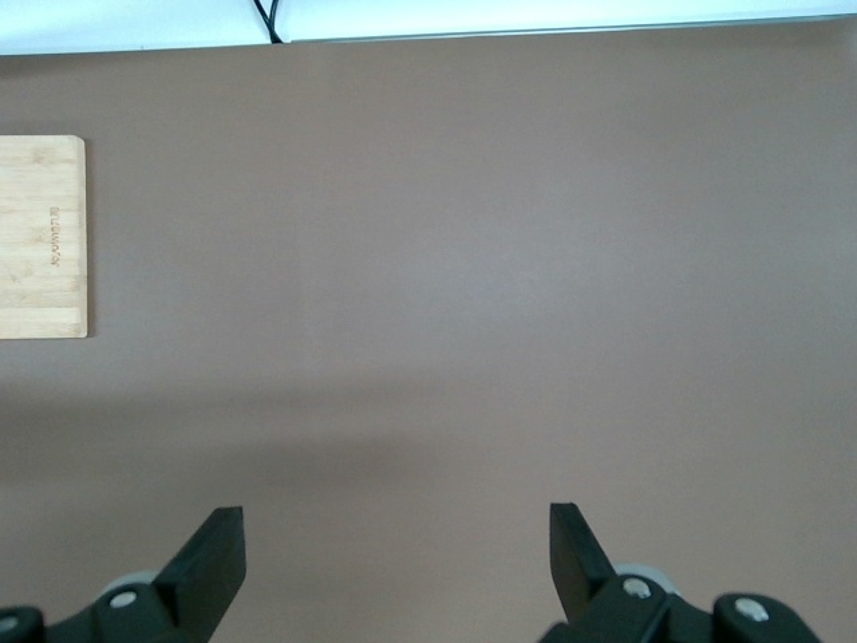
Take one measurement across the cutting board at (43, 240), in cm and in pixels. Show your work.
True size ≈ 23.6 cm
Edge pixels: (43, 137), (43, 336)
Apparent size = 336 - 137 = 199 px
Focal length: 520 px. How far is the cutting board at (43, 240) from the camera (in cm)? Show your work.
Distance = focal length * true size / apparent size = 520 * 23.6 / 199 = 61.7 cm
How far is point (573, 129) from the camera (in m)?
0.619
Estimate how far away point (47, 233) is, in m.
0.606
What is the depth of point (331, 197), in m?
0.621
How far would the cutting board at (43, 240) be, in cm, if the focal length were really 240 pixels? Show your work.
Distance = focal length * true size / apparent size = 240 * 23.6 / 199 = 28.5 cm
